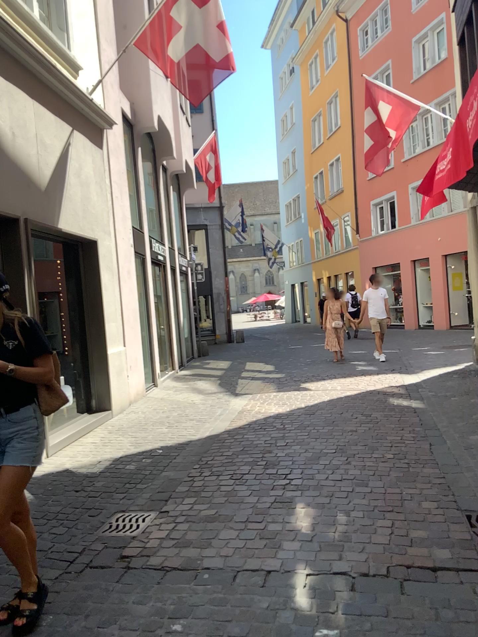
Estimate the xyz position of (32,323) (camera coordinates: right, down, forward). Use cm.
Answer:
(-101, 3, 258)

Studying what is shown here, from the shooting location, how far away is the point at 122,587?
271 centimetres

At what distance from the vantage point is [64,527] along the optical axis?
351cm

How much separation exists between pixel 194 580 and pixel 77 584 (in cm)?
64

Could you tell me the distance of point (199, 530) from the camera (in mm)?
3307

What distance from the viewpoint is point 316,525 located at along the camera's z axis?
324cm

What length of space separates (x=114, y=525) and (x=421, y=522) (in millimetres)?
1957

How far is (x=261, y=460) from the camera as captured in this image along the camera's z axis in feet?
15.0

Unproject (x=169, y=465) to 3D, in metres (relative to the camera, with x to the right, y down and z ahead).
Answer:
(-0.63, 1.32, 4.70)

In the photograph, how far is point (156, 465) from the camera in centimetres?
472

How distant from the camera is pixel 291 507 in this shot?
3.53 meters

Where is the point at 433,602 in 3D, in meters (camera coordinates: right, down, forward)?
(0.87, 1.28, 2.37)

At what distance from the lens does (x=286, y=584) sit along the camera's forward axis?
8.47ft

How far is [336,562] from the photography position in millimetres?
2764
